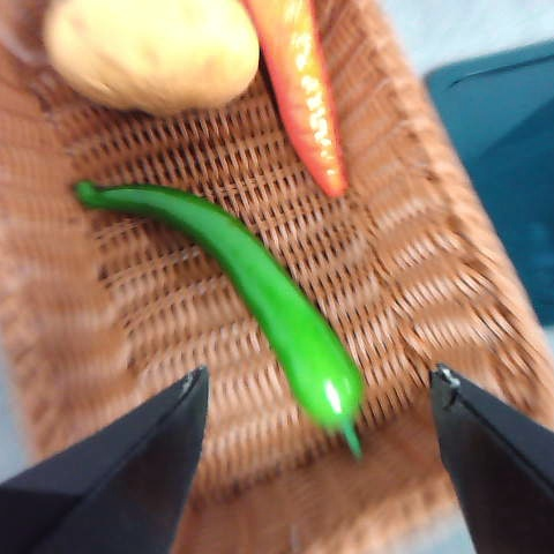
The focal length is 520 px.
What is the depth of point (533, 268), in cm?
29.6
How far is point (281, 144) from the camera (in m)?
0.279
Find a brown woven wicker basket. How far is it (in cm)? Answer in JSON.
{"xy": [109, 305], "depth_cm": 24.0}
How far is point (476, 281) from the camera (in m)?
0.231
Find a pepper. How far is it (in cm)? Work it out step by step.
Location: (283, 22)
Endpoints: (277, 102), (329, 86)
Size in the image = sqrt((329 - 277)**2 + (102 - 86)**2) = 54 px
Actual size ~ 2.6 cm
Distance from the camera = focal length * actual size / size in the image = 520 * 2.6 / 54 = 25.0 cm
